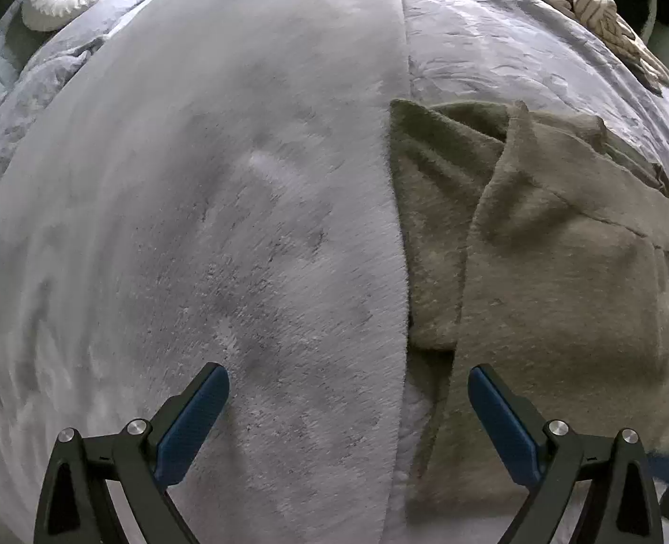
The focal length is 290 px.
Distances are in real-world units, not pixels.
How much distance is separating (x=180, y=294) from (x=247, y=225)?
5.4 cm

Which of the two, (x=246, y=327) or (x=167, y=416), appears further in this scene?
(x=246, y=327)

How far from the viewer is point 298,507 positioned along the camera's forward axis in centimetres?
10.9

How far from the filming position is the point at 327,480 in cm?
11.5

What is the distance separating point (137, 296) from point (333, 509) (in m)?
0.162

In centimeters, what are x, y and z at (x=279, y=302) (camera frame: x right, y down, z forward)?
(-2.7, 1.5, 13.9)

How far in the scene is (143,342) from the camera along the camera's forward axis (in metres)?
0.143

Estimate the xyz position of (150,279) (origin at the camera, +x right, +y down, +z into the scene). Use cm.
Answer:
(-11.1, 0.4, 15.1)

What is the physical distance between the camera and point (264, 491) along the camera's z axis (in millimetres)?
114

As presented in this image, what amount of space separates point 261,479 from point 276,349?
0.070 meters

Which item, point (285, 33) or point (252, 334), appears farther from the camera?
point (285, 33)

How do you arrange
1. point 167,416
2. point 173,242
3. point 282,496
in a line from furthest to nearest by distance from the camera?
1. point 173,242
2. point 282,496
3. point 167,416

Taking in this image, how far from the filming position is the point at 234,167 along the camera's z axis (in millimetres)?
163

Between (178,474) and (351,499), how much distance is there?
9.3cm

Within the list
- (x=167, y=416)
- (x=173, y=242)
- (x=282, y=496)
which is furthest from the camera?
(x=173, y=242)

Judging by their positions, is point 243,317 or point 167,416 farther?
point 243,317

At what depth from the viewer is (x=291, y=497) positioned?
0.112 m

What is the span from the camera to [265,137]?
0.547 ft

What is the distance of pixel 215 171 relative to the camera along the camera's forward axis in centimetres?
16.3

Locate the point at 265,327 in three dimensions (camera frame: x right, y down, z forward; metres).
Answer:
(-0.033, 0.027, 0.137)

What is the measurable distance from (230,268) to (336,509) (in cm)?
13.4

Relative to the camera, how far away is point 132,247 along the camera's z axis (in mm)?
157

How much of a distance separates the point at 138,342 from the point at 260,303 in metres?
0.086
